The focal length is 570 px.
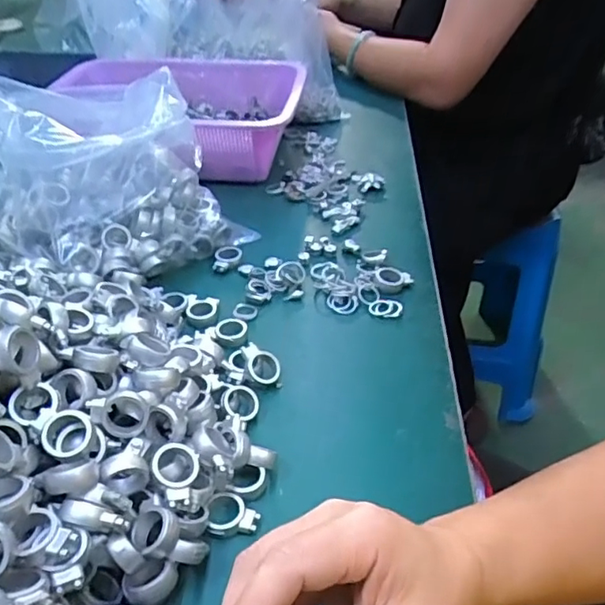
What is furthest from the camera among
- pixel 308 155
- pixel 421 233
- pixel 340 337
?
pixel 308 155

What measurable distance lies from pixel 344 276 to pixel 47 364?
0.278 metres

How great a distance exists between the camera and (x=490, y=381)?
1217mm

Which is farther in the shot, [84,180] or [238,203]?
[238,203]

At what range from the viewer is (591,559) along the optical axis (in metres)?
0.271

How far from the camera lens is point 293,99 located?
2.061 ft

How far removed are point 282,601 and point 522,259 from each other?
0.993 meters

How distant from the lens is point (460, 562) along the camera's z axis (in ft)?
0.791

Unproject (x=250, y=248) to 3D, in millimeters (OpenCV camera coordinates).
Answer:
(-50, -50, 559)

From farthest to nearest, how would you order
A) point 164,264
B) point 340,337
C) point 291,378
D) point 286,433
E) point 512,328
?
point 512,328
point 164,264
point 340,337
point 291,378
point 286,433

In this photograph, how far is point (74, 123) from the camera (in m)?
0.562

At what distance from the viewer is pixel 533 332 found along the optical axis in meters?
1.188

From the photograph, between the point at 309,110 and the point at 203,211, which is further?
the point at 309,110

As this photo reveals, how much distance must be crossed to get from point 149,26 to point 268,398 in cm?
60.1

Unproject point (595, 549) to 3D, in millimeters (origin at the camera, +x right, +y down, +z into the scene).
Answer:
(144, 122, 271)

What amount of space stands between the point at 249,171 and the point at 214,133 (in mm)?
62

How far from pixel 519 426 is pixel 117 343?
105.5 centimetres

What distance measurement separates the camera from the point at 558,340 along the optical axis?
1.434 meters

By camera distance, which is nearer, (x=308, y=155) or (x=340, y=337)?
(x=340, y=337)

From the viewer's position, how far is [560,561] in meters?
0.265

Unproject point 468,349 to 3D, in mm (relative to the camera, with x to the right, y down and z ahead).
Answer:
(345, 101, 1183)

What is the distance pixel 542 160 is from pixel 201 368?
80.0cm

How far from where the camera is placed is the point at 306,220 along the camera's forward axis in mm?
605
